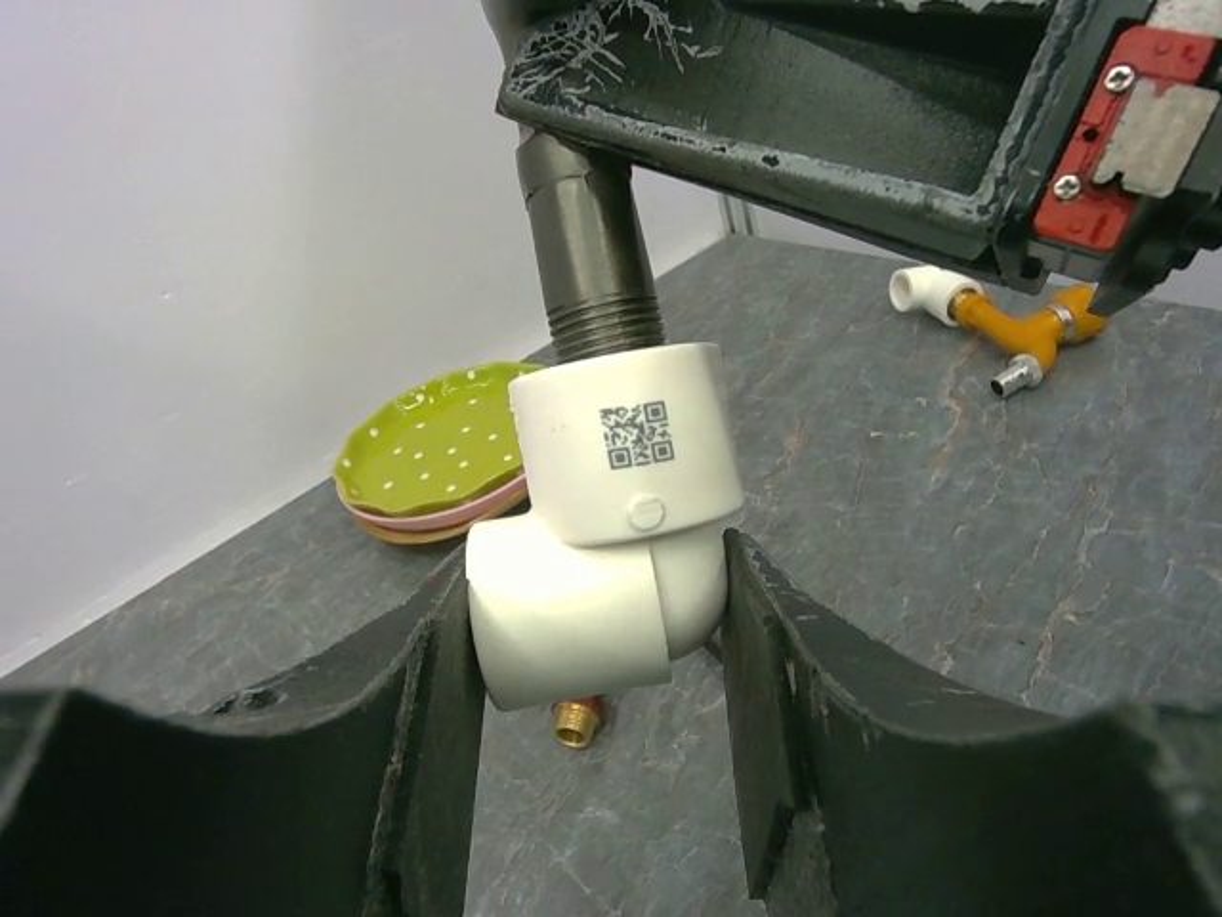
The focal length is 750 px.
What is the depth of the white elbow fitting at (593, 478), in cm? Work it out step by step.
Real size ≈ 5.6 cm
Edge pixels: (574, 363), (628, 687)
Size in the image = √((628 - 574)² + (687 - 363)²) = 328 px
Distance from the camera = focal length × real size / size in the image = 750 × 5.6 / 328 = 12.8 cm
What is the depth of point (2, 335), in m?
0.54
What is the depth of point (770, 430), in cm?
55.5
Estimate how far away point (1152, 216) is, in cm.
6.8
